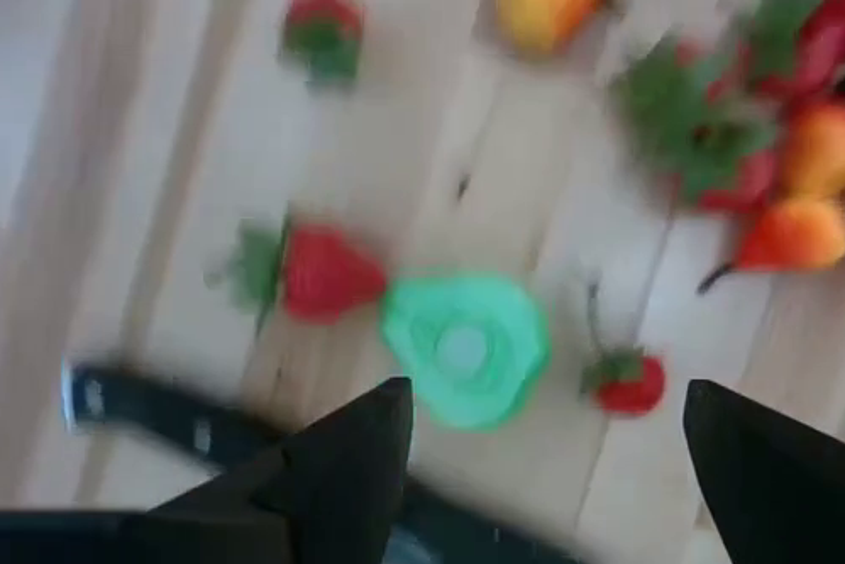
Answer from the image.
Assuming x increases rightward, does the strawberry at (624, 380) have a larger x-coordinate than the image's centre pixel? Answer in JSON.
=> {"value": "yes"}
Splitting the image with a vertical line between the strawberry at (624, 380) and the orange pear-shaped fruit at (800, 237), is the strawberry at (624, 380) in the right or left part? Answer in JSON.
=> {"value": "left"}
With 12 o'clock as straight ahead, which is closer to the direction of the orange pear-shaped fruit at (800, 237) for a viewer in front of the camera looking back at it: 3 o'clock or 9 o'clock? Answer in JSON.
=> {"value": "9 o'clock"}
